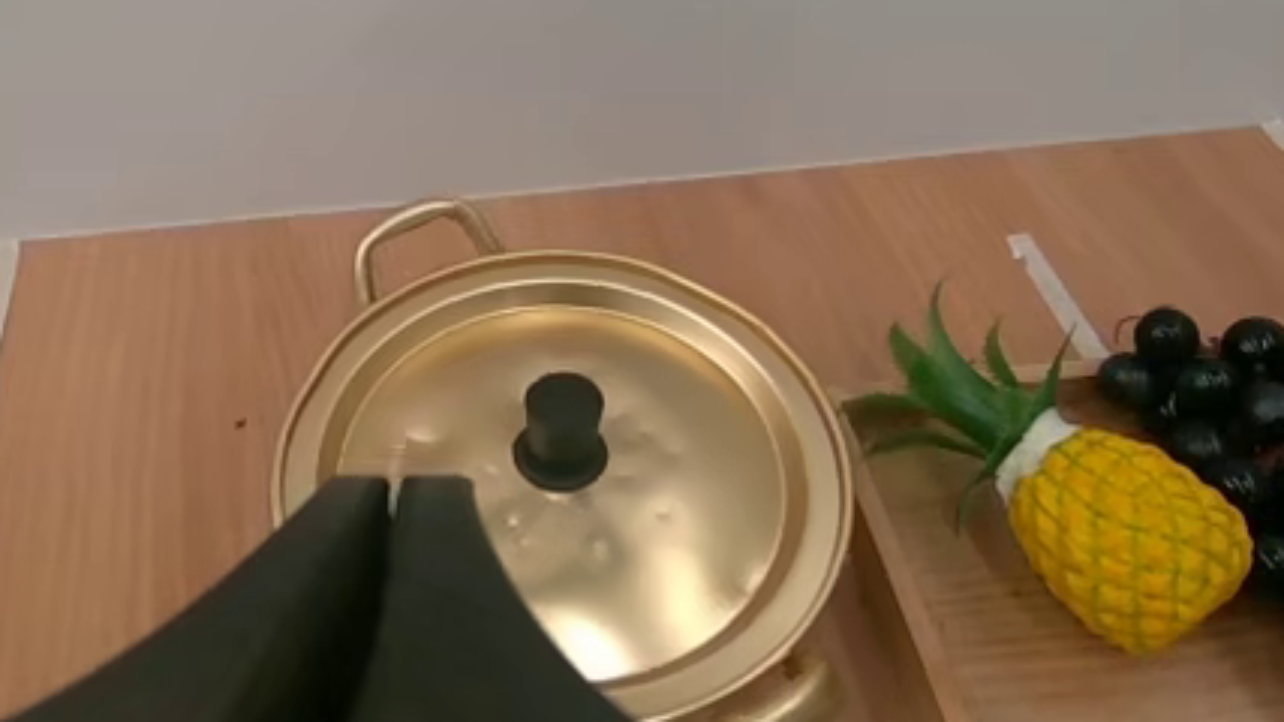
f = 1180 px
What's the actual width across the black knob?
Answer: 2.2 cm
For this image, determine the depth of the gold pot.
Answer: 34.8 cm
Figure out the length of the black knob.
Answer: 3.4 cm
